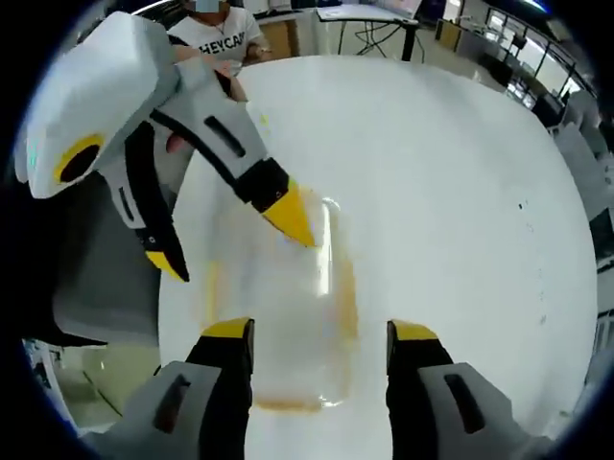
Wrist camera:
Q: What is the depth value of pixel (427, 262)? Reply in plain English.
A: Pixel (427, 262) sits 20.8 cm from the camera.
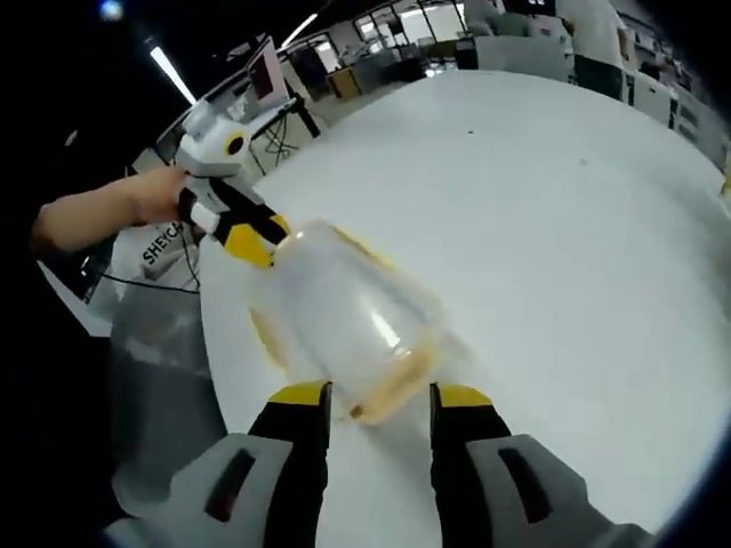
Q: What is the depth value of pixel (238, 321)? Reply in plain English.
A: Pixel (238, 321) sits 31.6 cm from the camera.
